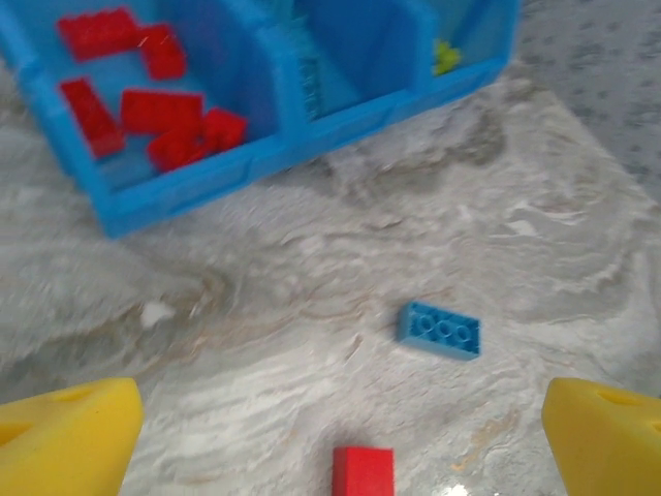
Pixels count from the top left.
nearer the camera? the loose red lego @ (363, 470) or the loose blue lego @ (439, 330)
The loose red lego is nearer the lens.

What distance is the point at (635, 87) from the camera at in mm?
I'd estimate 547 mm.

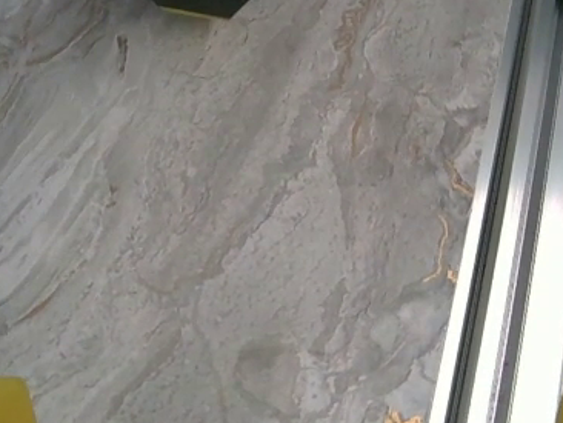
What distance is the point at (5, 389) from the camera at in mm?
I'd estimate 87 mm.

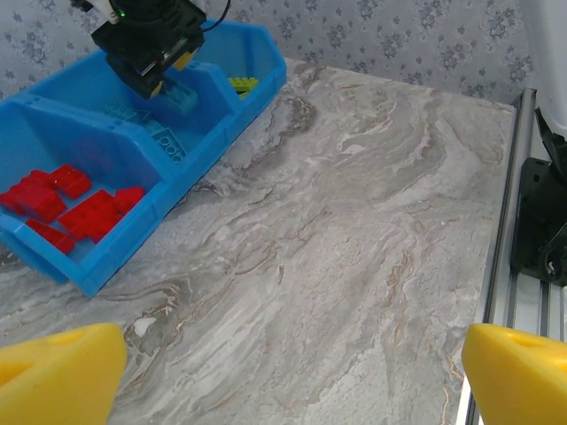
What distance is the metal rail @ (506, 265) from the camera at in mm?
I'd estimate 382 mm.

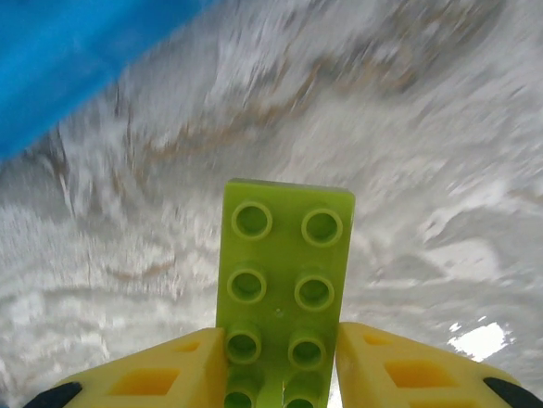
What distance is the point at (58, 29) from the camera at in mm?
I'd estimate 138 mm.

